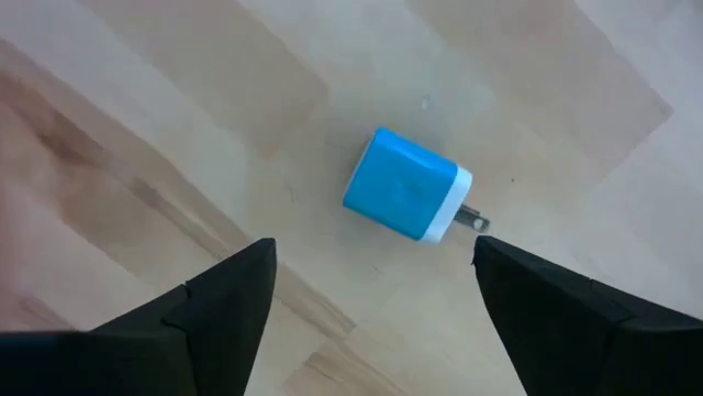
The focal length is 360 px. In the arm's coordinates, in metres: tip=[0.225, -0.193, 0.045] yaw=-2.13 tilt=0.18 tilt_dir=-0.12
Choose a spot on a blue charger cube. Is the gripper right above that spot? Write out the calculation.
Blue charger cube: at (409, 187)
Spot straight below the gripper: (384, 230)
Error right in the picture ≈ 0.009 m
Error up in the picture ≈ 0.018 m
Picture right, in the arm's axes = (cos(yaw), sin(yaw)) = (cos(-2.13), sin(-2.13)) = (-0.531, -0.848)
Picture up, in the arm's axes = (-sin(yaw), cos(yaw)) = (0.848, -0.531)
Move = error right × picture right + error up × picture up = 0.009 × (-0.531, -0.848) + 0.018 × (0.848, -0.531) = (0.010, -0.017) m
New position = tip + move = (0.225, -0.193) + (0.010, -0.017) = (0.235, -0.210) m
Length of the move = √(0.010² + (-0.017)²) = 0.01972 m
Lined up (within 0.02 m)? 0.01972 < 0.02, so yes
